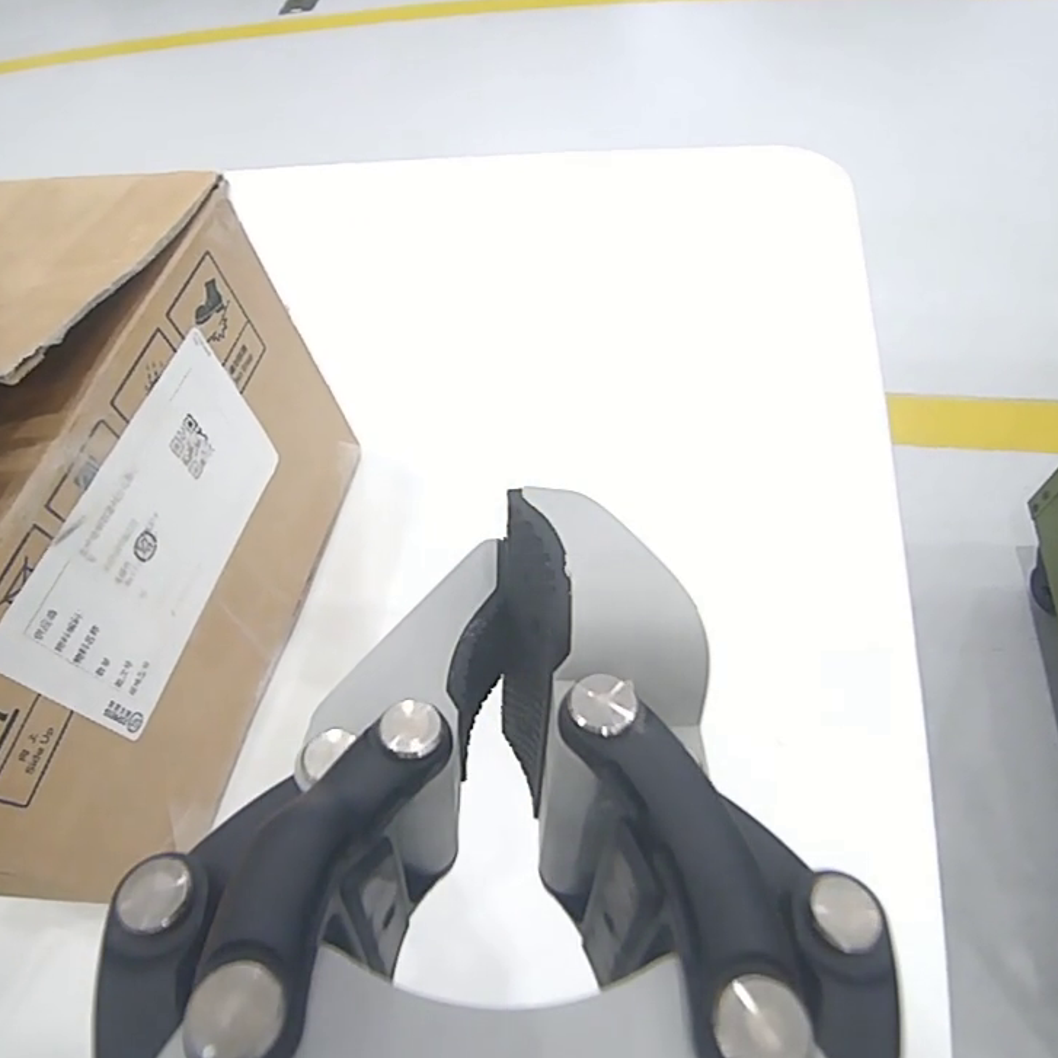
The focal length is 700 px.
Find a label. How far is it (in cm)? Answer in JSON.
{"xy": [98, 627], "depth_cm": 22.3}
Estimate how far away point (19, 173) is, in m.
1.78
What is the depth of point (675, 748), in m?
0.08
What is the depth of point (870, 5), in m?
1.66
